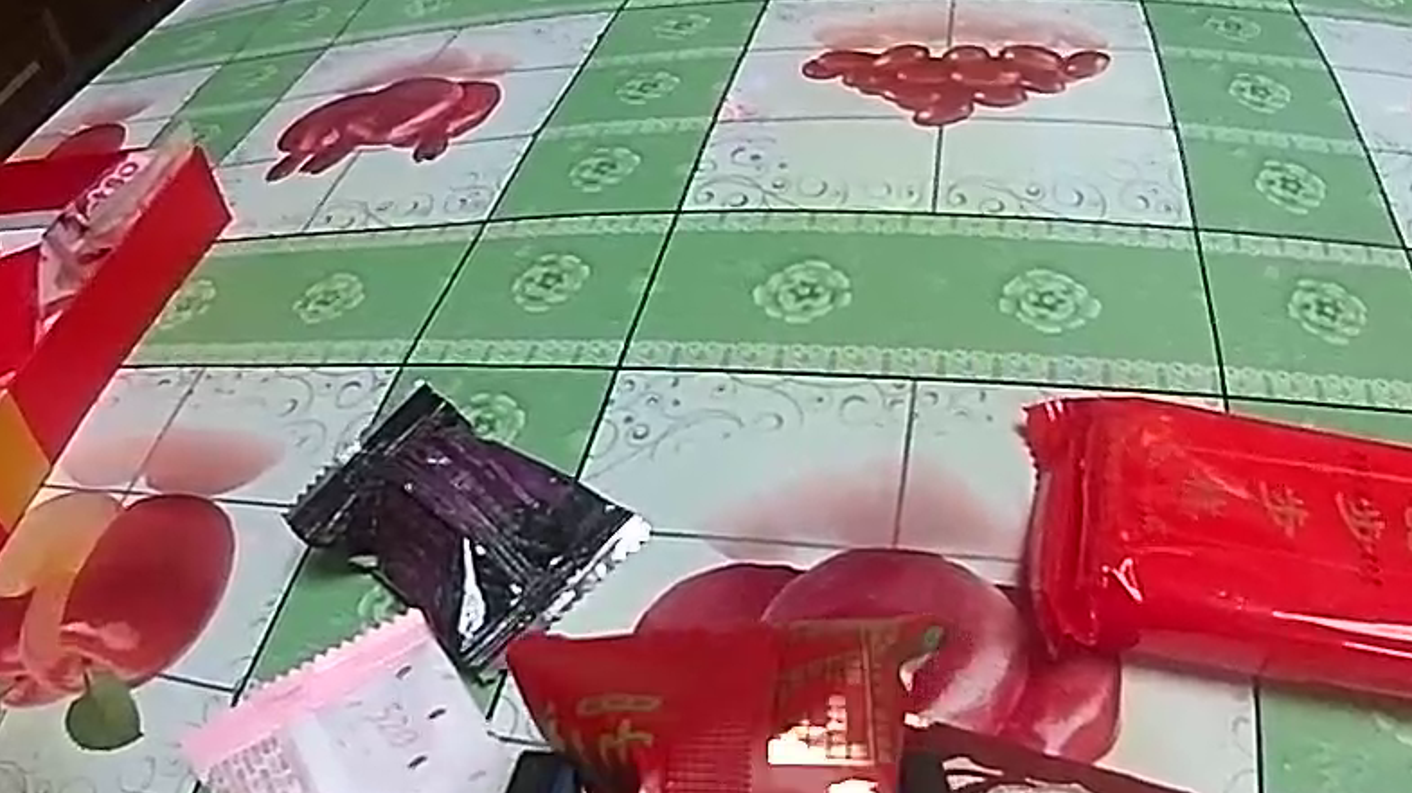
Input: An arrow in the image starts at the shiny red snack packet @ (1191, 536) and ends at the pink packet @ (362, 772). Ignoring vertical movement, which way does it point, right or left?
Output: Left
Input: With a horizontal ruler's zero at the left edge of the photo, which has the larger reading, the shiny red snack packet @ (1191, 536) or the purple packet @ (472, 529)?
Output: The shiny red snack packet
Input: Sorting the shiny red snack packet @ (1191, 536) and the pink packet @ (362, 772) by pixel row counted from the top, largest first, which ends up first in the list: the pink packet @ (362, 772) or the shiny red snack packet @ (1191, 536)?
Output: The pink packet
Input: If the camera were level and pointing due north, would the pink packet @ (362, 772) be toward the east or west?
Output: West
Input: The purple packet @ (472, 529) never gets reached by a sideways scan starting at the image centre if the scan goes which way, right or left?
Output: Right
